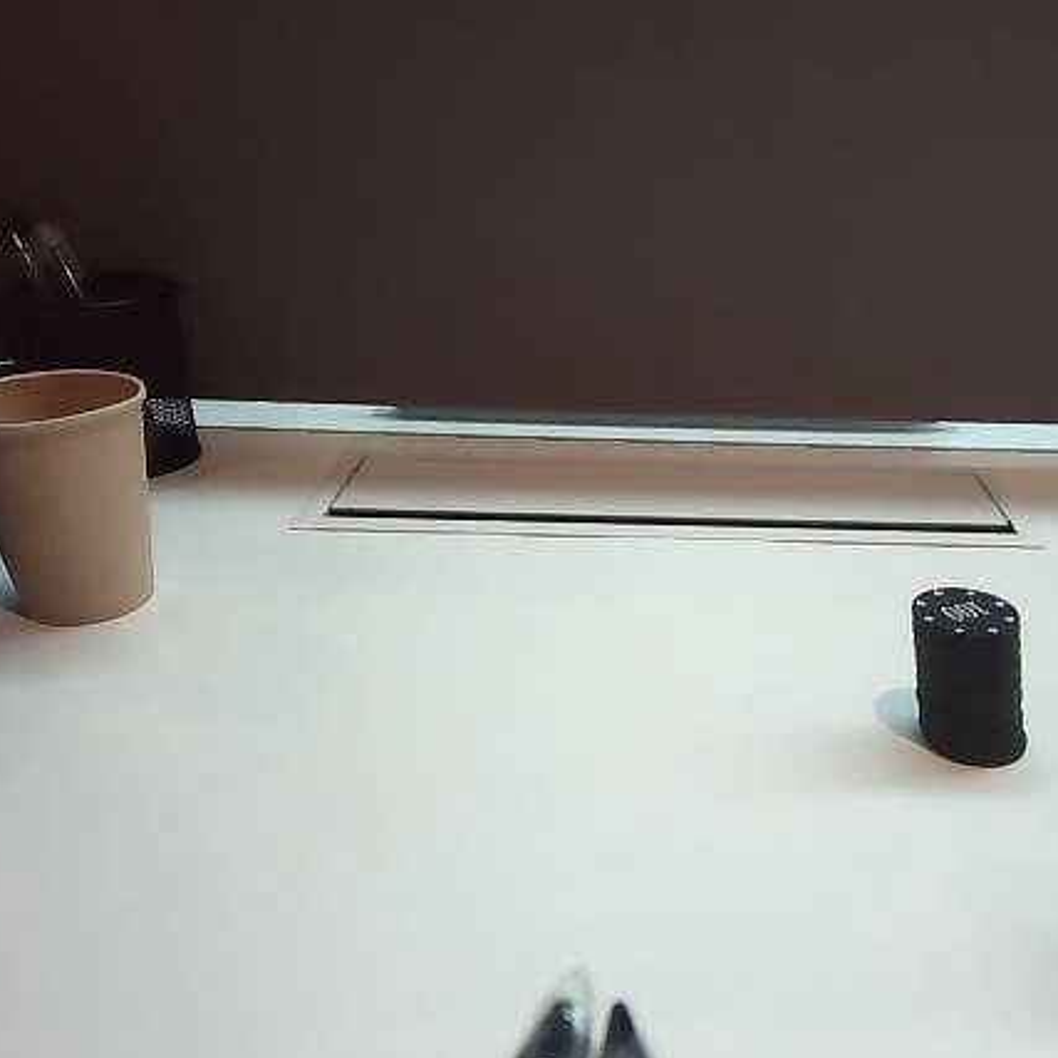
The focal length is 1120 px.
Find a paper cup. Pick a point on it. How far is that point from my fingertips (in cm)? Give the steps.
Where the fingertips would meet: pixel (585, 1048), depth ≈ 9.5 cm
Paper cup: pixel (58, 491), depth ≈ 46.0 cm
Ahead = object depth − fingertip depth = 46.0 − 9.5 = 36.5 cm
Right of the fingertips ≈ -25.0 cm
Down from the fingertips ≈ -8.1 cm
Straight-line distance = √(ahead² + right² + down²) = √(36.5² + (-25.0)² + (-8.1)²) = 45.0 cm
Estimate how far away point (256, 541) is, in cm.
57.8
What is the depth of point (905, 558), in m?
0.58
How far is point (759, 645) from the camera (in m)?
0.50
